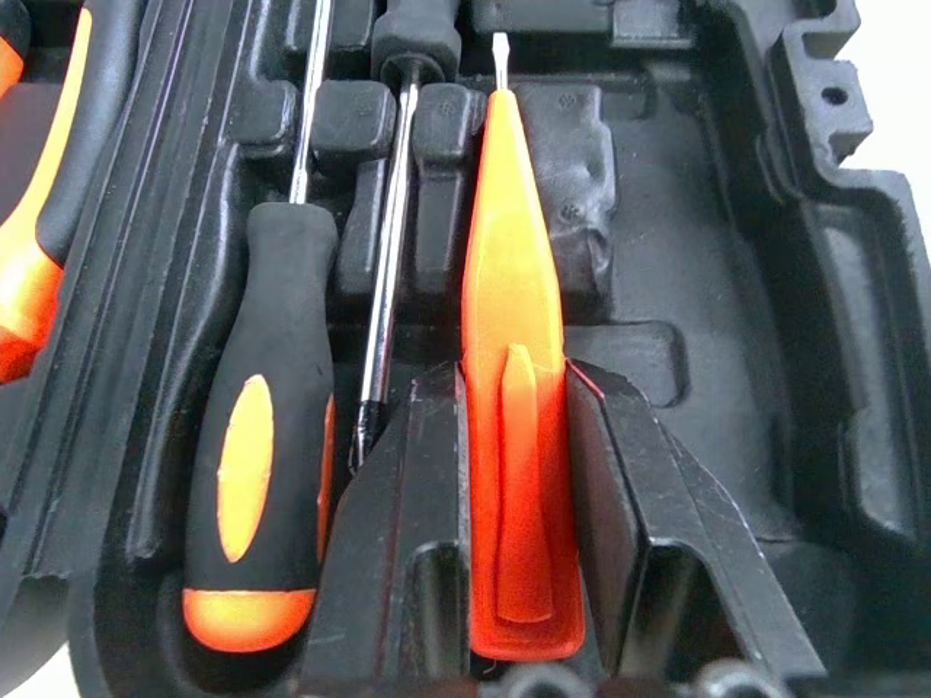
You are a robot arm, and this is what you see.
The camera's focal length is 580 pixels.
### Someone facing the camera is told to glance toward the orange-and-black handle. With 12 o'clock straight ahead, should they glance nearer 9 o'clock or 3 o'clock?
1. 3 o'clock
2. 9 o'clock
1

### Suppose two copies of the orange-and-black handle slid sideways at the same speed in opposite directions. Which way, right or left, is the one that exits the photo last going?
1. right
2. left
1

